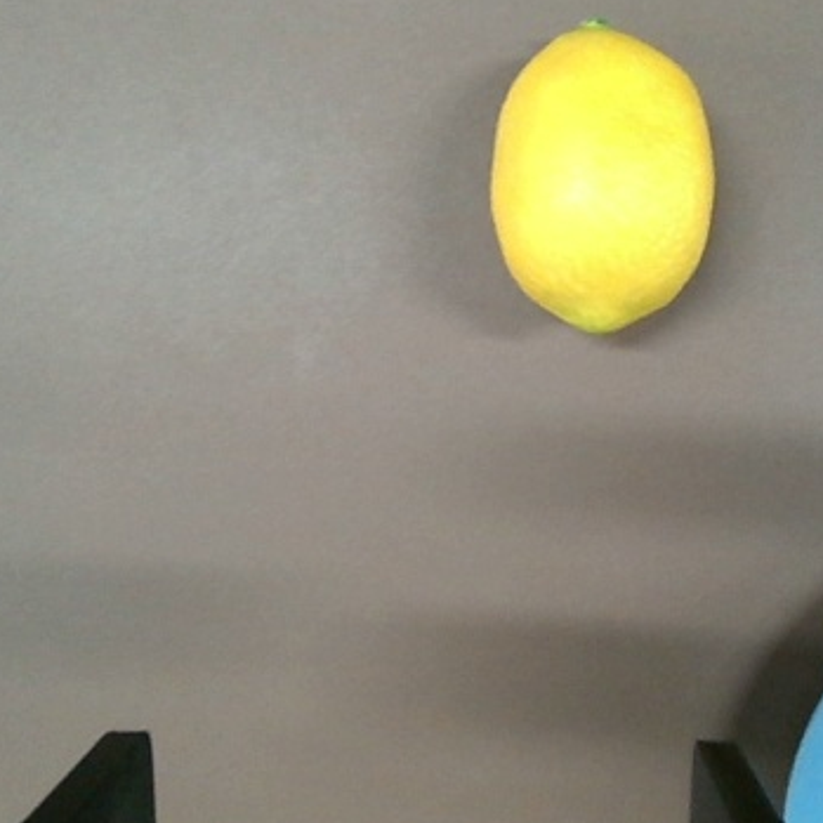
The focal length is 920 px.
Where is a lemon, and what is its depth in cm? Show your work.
Pixel: (602, 170)
Opposite edges: (602, 22), (602, 331)
Apparent size = 331 - 22 = 309 px
Real size: about 8.3 cm
Distance from the camera = focal length * real size / apparent size = 920 * 8.3 / 309 = 24.7 cm
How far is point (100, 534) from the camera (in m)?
0.31
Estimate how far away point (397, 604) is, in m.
0.31
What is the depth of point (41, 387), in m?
0.30
